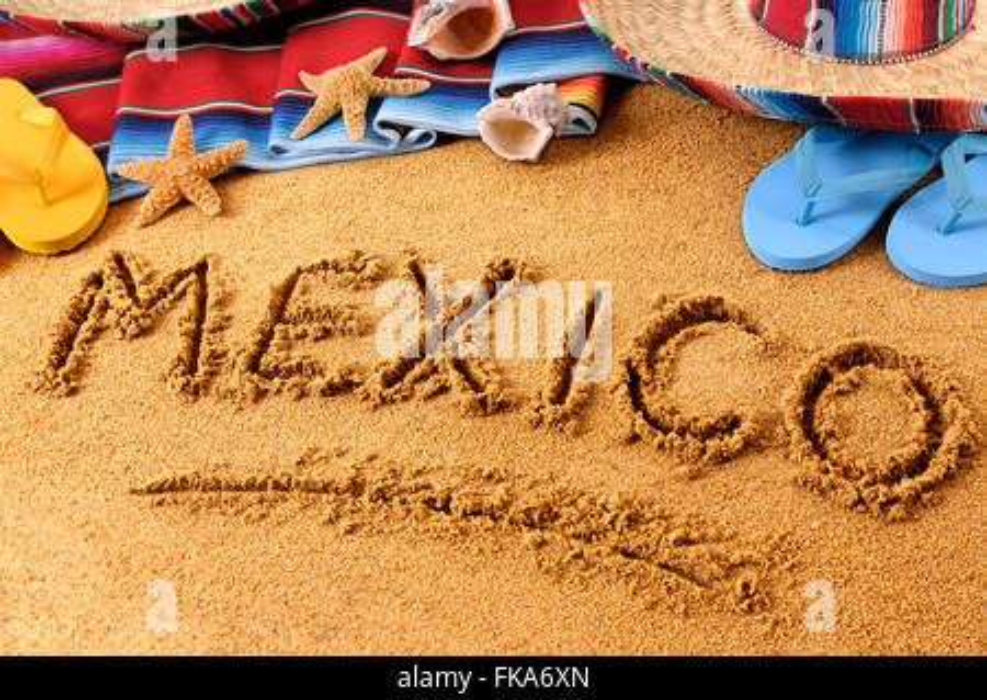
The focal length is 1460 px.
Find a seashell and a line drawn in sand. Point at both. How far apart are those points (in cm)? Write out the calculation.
Seashell: pixel (525, 121), depth ≈ 109.3 cm
Line drawn in sand: pixel (514, 510), depth ≈ 89.1 cm
Difference across the image ≈ 26.8 cm
Depth difference = 109.3 - 89.1 = 20.2 cm
Total distance = √(difference across the image² + depth difference²) = √(26.8² + 20.2²) = 33.6 cm
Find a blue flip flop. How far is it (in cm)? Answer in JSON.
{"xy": [832, 194], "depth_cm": 97.1}
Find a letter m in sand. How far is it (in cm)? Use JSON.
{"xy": [139, 317], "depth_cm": 102.3}
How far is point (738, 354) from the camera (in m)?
0.95
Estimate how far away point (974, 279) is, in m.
0.95
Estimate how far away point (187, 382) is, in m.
0.98
